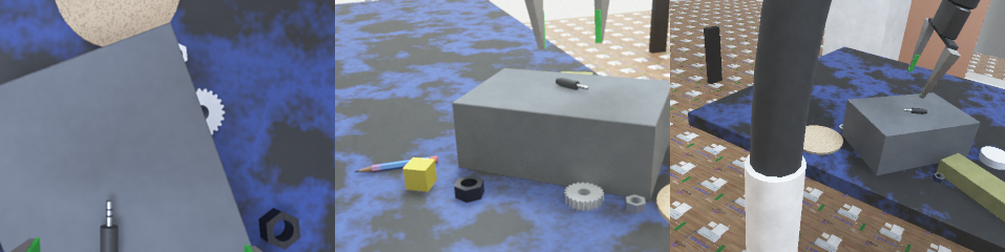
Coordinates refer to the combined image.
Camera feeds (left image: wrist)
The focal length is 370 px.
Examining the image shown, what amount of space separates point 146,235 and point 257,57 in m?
0.167

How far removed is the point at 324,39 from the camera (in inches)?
11.95

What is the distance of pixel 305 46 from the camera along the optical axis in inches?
11.83

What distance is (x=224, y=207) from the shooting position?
208 millimetres

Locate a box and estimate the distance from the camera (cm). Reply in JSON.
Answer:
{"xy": [156, 189], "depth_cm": 20.0}

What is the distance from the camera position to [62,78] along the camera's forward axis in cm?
19.1

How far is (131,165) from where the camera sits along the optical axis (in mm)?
197

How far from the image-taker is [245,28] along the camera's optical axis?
0.291 metres

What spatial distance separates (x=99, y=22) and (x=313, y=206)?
0.218 metres

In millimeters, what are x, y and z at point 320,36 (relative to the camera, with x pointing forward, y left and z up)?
(303, -118, 69)

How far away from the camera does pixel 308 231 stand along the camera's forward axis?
301 millimetres

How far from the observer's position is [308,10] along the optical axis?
0.301 m

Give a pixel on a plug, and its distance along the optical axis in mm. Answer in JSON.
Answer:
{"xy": [108, 243], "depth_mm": 185}

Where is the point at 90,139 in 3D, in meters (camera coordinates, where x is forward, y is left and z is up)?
(0.193, 0.041, -0.007)
